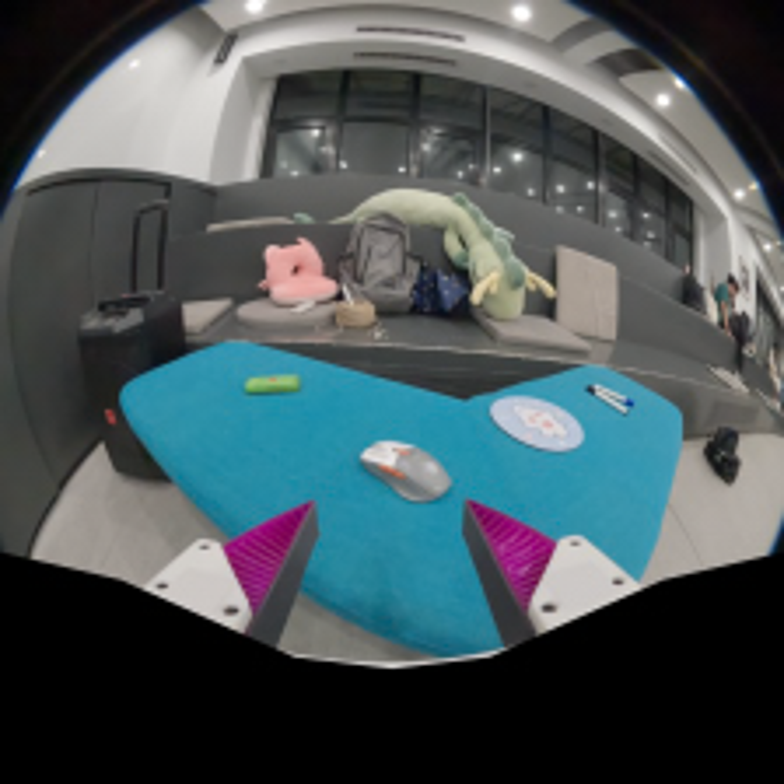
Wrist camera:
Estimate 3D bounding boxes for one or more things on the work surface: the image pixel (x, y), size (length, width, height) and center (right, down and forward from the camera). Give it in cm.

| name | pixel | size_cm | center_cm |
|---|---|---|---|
| grey computer mouse | [407, 470] | [11.7, 5.0, 3.7] | [1.5, 10.2, 38.7] |

